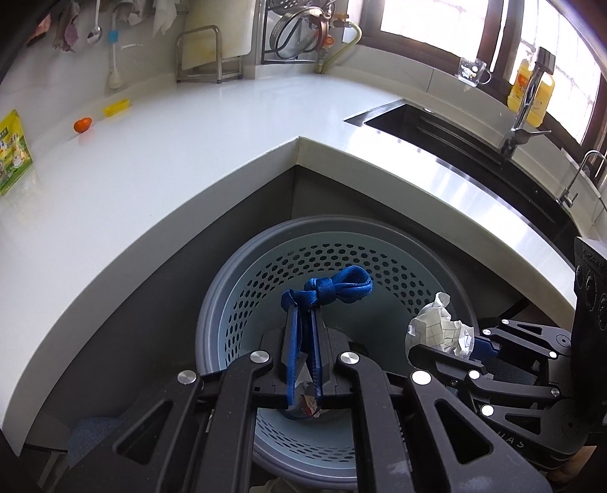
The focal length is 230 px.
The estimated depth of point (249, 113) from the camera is 11 inches.
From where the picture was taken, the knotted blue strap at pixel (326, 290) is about 5 inches away.
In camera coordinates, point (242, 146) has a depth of 8 inches.
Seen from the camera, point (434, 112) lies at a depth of 20 inches.
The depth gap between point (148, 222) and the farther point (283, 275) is 6 inches.
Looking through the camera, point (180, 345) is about 9 inches away.
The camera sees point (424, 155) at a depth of 10 inches.
